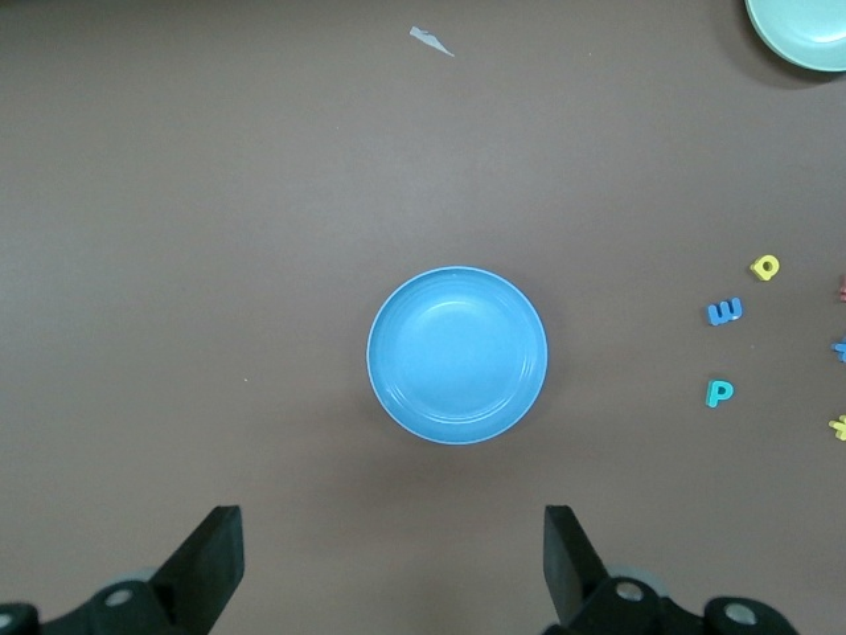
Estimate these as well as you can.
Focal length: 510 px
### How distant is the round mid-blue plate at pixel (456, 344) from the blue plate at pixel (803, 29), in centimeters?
49.2 centimeters

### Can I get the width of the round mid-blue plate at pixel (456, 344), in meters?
0.195 meters

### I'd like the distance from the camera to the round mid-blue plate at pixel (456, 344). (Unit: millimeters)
578 millimeters

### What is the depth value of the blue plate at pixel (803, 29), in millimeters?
535 millimeters

